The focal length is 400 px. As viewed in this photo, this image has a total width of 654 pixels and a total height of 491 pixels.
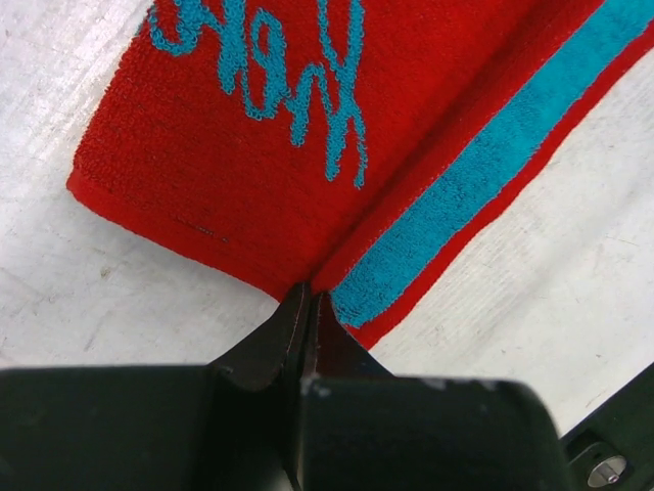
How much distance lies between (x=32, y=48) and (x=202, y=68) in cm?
4.3

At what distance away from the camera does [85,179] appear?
116 mm

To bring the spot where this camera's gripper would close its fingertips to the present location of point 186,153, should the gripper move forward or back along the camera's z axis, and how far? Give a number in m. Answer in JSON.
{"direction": "back", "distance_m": 0.029}

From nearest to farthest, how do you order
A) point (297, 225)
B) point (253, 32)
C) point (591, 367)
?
point (253, 32), point (297, 225), point (591, 367)

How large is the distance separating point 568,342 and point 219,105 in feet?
0.674

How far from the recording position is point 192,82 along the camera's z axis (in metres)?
0.113

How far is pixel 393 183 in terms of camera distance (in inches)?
5.59

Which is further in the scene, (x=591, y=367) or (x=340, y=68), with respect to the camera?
(x=591, y=367)

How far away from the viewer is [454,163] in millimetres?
144

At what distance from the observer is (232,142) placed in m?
0.123

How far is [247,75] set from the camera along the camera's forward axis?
4.55 inches

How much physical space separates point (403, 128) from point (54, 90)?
10.4cm

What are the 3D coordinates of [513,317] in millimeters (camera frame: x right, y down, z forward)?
(90, 32, 191)

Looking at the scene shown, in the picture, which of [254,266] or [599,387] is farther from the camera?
[599,387]

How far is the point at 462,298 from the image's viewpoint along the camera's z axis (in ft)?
0.584

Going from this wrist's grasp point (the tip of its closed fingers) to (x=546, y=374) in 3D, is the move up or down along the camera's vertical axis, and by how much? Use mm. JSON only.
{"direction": "down", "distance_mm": 51}

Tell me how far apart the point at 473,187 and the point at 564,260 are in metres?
0.070

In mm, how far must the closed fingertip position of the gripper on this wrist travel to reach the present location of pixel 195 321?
45

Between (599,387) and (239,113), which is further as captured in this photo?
(599,387)

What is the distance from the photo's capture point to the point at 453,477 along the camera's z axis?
28mm

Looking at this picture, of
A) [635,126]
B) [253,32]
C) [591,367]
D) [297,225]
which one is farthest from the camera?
[591,367]

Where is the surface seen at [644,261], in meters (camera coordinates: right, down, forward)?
(0.158, 0.006, 0.196)

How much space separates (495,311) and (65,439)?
0.186m

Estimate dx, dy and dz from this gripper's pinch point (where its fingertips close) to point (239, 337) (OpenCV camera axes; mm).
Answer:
(-29, 17, 9)

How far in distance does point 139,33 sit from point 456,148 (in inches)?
4.11

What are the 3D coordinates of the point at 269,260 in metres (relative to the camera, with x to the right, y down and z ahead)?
(-0.020, 0.004, 0.142)

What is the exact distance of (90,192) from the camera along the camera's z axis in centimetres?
11.8
